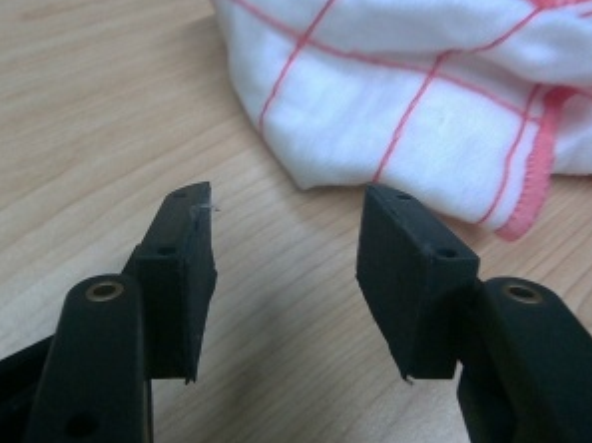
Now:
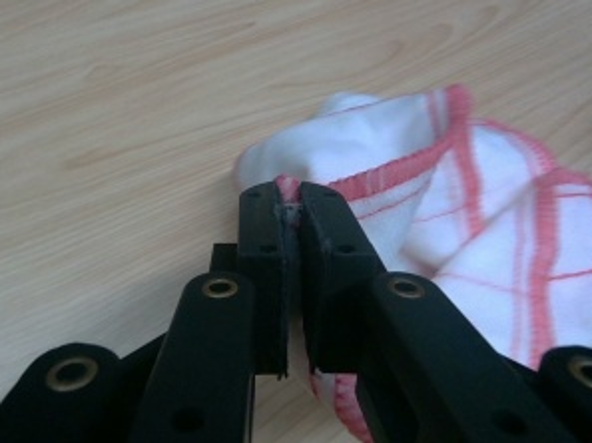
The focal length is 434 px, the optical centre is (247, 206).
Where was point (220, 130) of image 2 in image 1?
out of view
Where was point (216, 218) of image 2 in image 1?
[178, 60]
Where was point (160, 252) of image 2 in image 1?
[119, 89]
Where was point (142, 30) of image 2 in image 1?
out of view
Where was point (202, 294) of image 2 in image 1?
on the gripper
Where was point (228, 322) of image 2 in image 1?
on the gripper
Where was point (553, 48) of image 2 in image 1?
out of view
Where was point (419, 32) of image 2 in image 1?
out of view
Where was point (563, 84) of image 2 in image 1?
out of view
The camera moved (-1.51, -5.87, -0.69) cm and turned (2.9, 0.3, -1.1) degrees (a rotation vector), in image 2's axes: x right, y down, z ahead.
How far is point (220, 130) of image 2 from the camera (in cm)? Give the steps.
Same point in image 1: out of view, so can't triangulate
Depth ≈ 22.5 cm
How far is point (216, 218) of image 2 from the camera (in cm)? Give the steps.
Same point in image 1: (178, 60)
Lens distortion: small
With the camera's turn undone = (178, 60) rotated by (-2.9, -0.3, 1.1) degrees = (179, 83)
Parallax in y = 83 - 218 = -135 px
Pixels from centre = 83 - 206 = -123 px
Depth = (focal length * move down - pixels from centre * move ahead) / parallax = (434 * (-5.87) - (-123) * (-0.69)) / (-135) = (-2547.58 - 84.87) / (-135) = -2632.45 / (-135) = 19.5 cm
